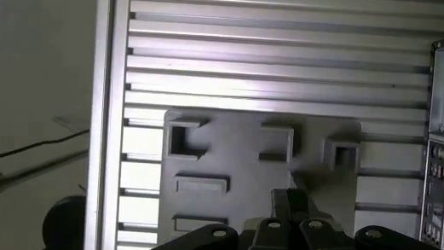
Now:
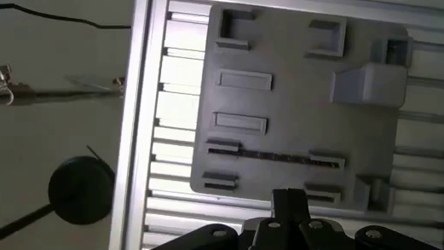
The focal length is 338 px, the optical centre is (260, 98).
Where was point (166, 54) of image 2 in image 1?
[125, 159]
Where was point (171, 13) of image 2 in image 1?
[128, 119]
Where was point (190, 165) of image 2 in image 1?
out of view
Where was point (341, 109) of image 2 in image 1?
hidden
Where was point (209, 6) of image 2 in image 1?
[163, 111]
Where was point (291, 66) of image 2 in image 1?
[245, 167]
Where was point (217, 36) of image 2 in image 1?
[169, 153]
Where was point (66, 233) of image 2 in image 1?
out of view
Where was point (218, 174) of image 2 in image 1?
out of view
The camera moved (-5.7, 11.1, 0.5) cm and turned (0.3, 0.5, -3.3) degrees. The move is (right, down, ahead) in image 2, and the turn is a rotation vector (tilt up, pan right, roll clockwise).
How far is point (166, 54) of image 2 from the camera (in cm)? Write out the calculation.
Same point in image 1: (125, 159)
Lens distortion: small
With the camera's turn undone = (125, 159) rotated by (-0.3, -0.5, 3.3) degrees = (118, 153)
Parallax in y = 153 - 54 = 99 px
Pixels from centre = 153 - 98 = 55 px
Depth = (focal length * move down - pixels from centre * move ahead) / parallax = (338 * 11.1 - 55 * 0.5) / 99 = (3751.8 - 27.5) / 99 = 3724.3 / 99 = 37.6 cm
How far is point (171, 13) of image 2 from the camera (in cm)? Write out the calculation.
Same point in image 1: (128, 119)
Lens distortion: small
With the camera's turn undone = (128, 119) rotated by (-0.3, -0.5, 3.3) degrees = (124, 113)
Parallax in y = 113 - 13 = 100 px
Pixels from centre = 113 - 98 = 15 px
Depth = (focal length * move down - pixels from centre * move ahead) / parallax = (338 * 11.1 - 15 * 0.5) / 100 = (3751.8 - 7.5) / 100 = 3744.3 / 100 = 37.4 cm
